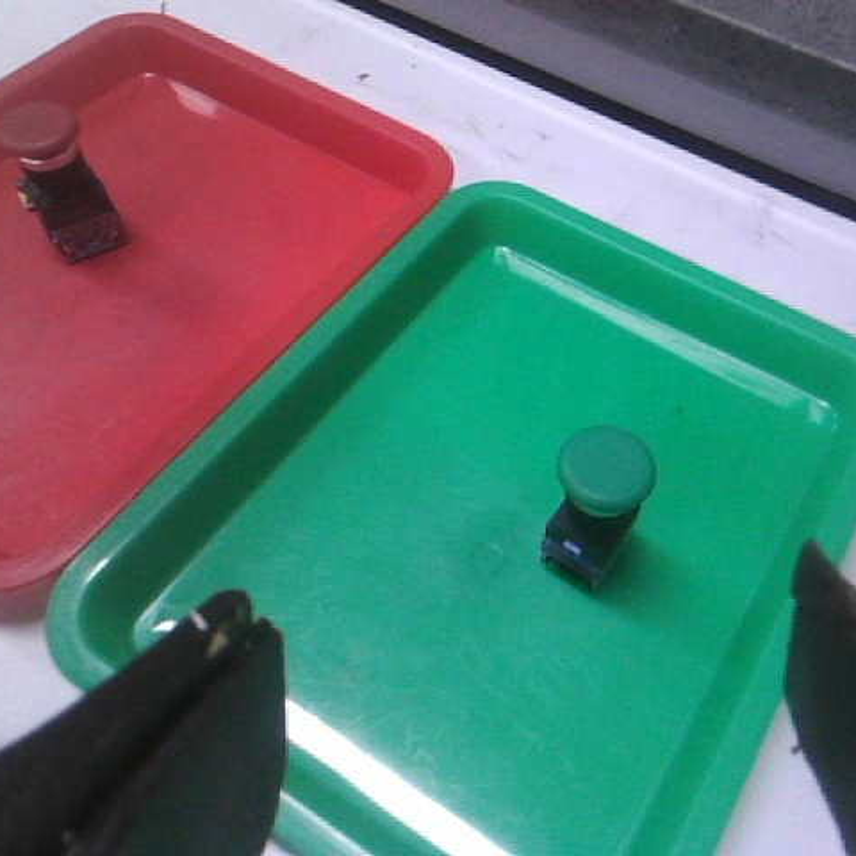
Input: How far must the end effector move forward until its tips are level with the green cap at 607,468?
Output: 8.2 inches
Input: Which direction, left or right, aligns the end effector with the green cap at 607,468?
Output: right
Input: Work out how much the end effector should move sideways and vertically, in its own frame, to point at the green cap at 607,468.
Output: 1.3 inches right; 2.7 inches down
